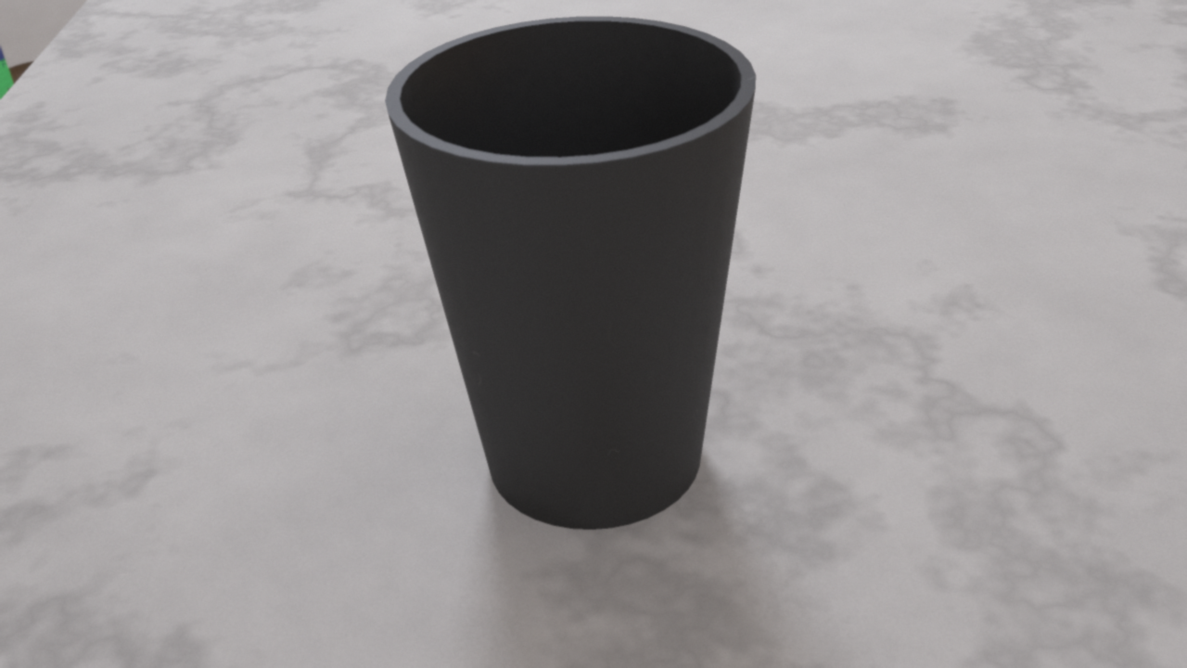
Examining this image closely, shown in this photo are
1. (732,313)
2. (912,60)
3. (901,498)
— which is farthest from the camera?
(912,60)

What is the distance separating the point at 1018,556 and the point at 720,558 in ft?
0.22

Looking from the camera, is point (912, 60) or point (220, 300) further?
point (912, 60)

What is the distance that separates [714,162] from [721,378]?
0.357 feet

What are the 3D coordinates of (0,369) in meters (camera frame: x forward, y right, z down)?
(0.356, -0.172, 0.010)

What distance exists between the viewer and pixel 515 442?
27.6 centimetres

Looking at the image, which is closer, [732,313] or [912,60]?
[732,313]

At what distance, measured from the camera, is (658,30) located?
27.8 centimetres

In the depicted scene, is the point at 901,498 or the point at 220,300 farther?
the point at 220,300

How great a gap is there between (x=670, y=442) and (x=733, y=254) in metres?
0.12

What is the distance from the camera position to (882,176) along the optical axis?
0.43m

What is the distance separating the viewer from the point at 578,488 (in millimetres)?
279

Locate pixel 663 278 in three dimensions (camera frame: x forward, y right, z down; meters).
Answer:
(0.245, 0.014, -0.011)

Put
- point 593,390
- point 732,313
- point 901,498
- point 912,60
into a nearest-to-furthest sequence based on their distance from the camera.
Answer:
point 593,390 < point 901,498 < point 732,313 < point 912,60

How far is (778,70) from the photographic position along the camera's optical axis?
0.51m

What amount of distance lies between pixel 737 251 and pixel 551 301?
0.516ft

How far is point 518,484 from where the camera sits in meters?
0.29

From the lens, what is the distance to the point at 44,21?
3.27 m

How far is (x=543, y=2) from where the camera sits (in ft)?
1.94

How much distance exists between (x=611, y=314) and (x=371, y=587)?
87 millimetres

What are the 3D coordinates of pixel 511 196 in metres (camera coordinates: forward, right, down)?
(0.229, -0.015, -0.026)

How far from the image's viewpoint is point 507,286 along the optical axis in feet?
0.80
